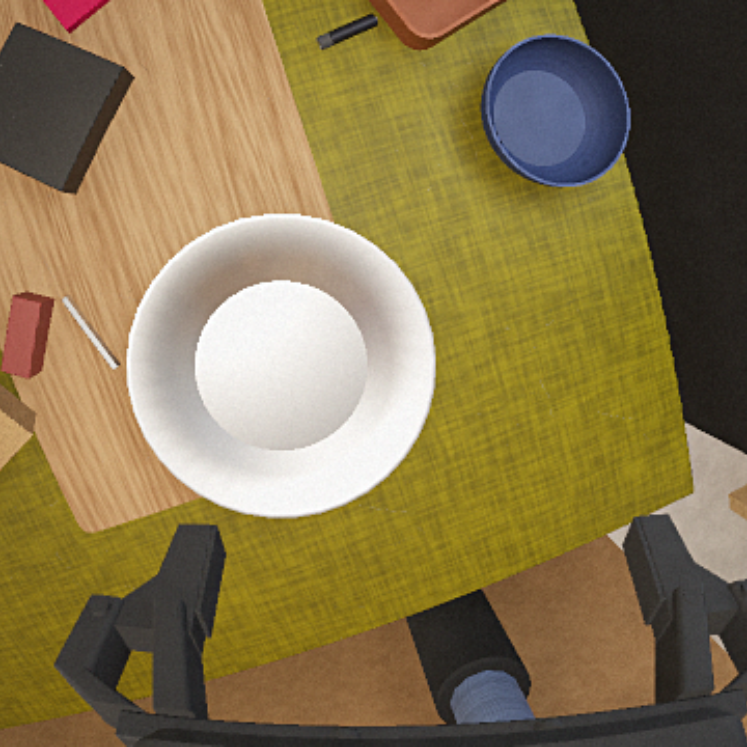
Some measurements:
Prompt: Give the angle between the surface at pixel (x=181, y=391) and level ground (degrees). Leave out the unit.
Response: 21

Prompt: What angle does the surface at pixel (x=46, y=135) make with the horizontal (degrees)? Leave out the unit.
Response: 0

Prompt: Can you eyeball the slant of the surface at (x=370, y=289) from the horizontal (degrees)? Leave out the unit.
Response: 22

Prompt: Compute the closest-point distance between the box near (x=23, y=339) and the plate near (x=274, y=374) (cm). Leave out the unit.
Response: 7

